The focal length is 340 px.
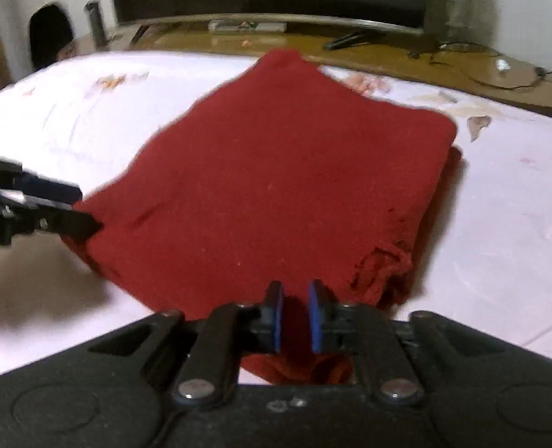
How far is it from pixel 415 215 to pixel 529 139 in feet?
0.79

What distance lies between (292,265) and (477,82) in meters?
0.69

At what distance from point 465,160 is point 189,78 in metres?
0.38

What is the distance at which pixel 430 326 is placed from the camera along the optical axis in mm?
79

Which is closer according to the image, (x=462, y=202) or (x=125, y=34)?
(x=462, y=202)

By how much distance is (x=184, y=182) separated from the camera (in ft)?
0.75

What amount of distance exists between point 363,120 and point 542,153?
208 millimetres

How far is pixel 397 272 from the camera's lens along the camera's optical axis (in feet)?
0.52

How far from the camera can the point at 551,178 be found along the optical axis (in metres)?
0.24

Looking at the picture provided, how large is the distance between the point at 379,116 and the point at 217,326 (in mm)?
220

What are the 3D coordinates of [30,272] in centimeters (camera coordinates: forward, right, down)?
(20.9, -18.9, 3.9)

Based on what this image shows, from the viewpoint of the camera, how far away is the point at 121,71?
1.666 feet

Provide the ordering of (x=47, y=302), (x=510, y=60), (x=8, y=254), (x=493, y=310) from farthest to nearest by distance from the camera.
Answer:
(x=510, y=60), (x=8, y=254), (x=47, y=302), (x=493, y=310)

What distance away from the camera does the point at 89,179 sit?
0.29 meters

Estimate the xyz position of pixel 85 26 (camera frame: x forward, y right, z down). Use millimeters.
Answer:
(1535, -1165, -1152)

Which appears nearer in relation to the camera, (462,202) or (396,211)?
(396,211)

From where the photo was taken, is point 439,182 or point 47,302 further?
point 439,182

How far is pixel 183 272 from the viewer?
0.599 feet

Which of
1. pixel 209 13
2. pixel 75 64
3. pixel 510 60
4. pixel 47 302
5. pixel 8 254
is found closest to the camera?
pixel 47 302

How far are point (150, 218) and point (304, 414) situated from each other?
0.19m

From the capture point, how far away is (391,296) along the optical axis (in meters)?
0.17

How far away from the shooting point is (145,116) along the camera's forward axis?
0.37m

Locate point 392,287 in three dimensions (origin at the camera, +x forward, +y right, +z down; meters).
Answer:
(0.172, 0.062, 0.035)
